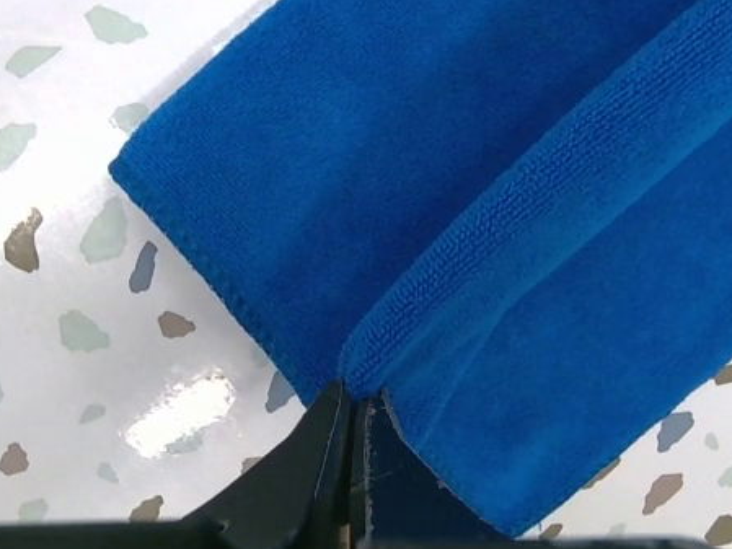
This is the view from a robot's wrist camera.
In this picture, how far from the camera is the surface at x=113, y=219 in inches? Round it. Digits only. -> 8
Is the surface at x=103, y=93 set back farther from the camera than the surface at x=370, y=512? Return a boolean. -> true
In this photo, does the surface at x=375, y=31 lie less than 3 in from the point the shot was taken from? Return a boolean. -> false
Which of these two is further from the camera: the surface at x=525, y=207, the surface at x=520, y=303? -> surface at x=520, y=303
